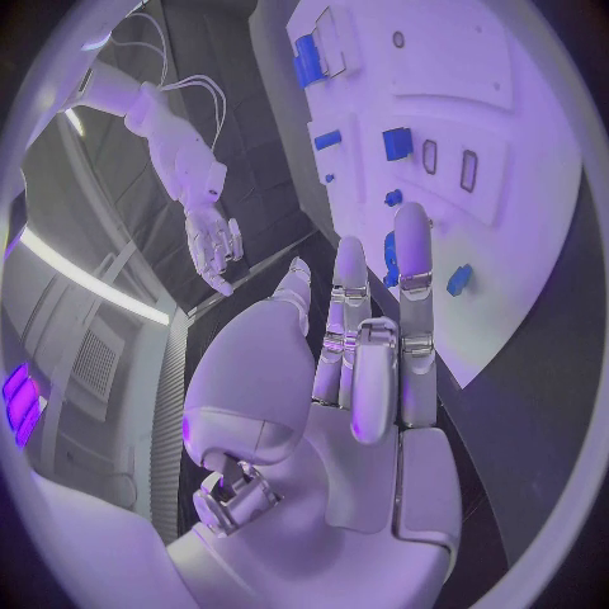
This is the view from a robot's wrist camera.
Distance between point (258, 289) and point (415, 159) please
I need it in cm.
They're about 115.9 cm apart.

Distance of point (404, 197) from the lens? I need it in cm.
Roughly 16.0 cm from the viewpoint.

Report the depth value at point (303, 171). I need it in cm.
It's about 48.8 cm away.

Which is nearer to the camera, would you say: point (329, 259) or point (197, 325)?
Closer: point (329, 259)

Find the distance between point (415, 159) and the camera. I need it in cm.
Maybe 11.4 cm.

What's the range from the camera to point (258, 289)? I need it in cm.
Looks like 118.0 cm.

